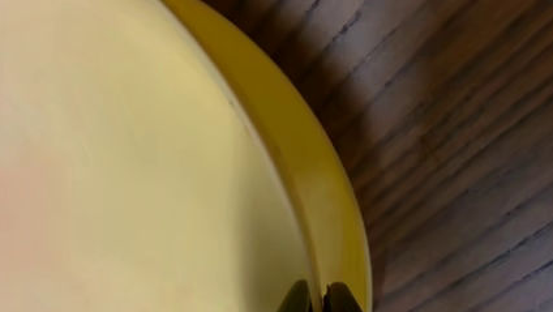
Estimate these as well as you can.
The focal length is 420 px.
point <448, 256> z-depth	12.7 centimetres
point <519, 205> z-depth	11.7 centimetres
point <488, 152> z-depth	11.5 centimetres
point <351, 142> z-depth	12.6 centimetres
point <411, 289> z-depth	13.4 centimetres
